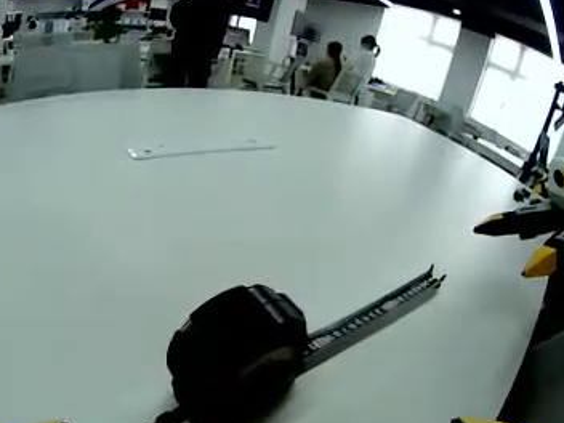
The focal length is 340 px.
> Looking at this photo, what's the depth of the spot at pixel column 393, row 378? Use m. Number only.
0.252
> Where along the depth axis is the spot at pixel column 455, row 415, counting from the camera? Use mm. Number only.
224
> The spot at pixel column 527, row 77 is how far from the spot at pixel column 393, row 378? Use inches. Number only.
233.1
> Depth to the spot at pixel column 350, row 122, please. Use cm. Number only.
118.9
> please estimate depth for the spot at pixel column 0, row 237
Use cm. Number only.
27.8
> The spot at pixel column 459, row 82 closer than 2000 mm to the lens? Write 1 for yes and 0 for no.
0
